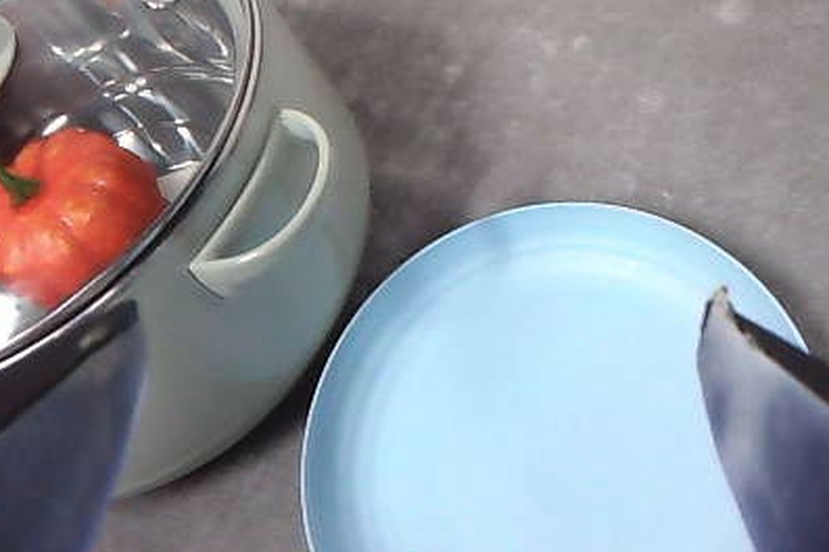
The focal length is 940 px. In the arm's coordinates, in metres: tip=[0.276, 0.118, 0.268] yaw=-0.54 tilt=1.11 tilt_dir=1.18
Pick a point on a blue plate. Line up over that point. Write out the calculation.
Blue plate: at (506, 433)
Where the gripper would land: below the picture
Offset right in the picture ≈ -0.035 m
Offset up in the picture ≈ 0.094 m
Picture right, in the arm's axes = (cos(yaw), sin(yaw)) = (cos(-0.54), sin(-0.54)) = (0.858, -0.514)
Picture up, in the arm's axes = (-sin(yaw), cos(yaw)) = (0.514, 0.858)
Move = offset right × picture right + offset up × picture up = -0.035 × (0.858, -0.514) + 0.094 × (0.514, 0.858) = (0.018, 0.099) m
Goal = tip + move = (0.276, 0.118) + (0.018, 0.099) = (0.294, 0.217) m
Length of the move = √(0.018² + 0.099²) = 0.101 m
Already lined up (within 0.02 m)? 0.101 ≥ 0.02, so no
